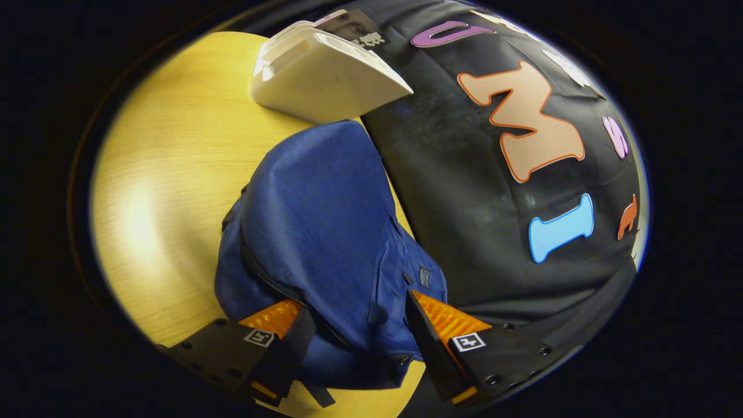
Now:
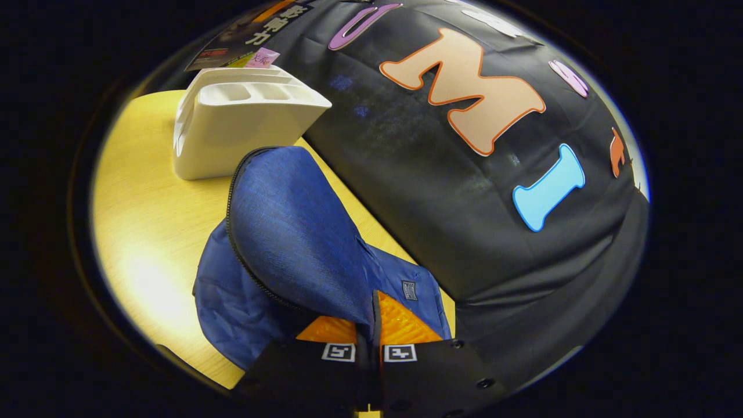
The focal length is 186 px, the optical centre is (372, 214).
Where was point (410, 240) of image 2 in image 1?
[426, 235]
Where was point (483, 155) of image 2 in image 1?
[518, 181]
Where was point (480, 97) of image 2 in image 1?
[534, 131]
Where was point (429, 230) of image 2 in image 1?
[447, 232]
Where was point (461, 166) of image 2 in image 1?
[495, 184]
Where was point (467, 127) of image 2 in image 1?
[513, 152]
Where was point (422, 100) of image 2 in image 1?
[484, 116]
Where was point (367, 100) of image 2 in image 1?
[434, 99]
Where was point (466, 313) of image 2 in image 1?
hidden
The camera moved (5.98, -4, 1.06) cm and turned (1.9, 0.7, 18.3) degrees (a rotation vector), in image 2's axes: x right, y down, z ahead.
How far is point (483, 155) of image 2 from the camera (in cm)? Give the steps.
In image 1: (518, 181)
Lens distortion: too large to triangulate
Estimated depth ≈ 35.9 cm
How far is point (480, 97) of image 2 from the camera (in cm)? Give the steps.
In image 1: (534, 131)
Lens distortion: too large to triangulate
Estimated depth ≈ 28.7 cm
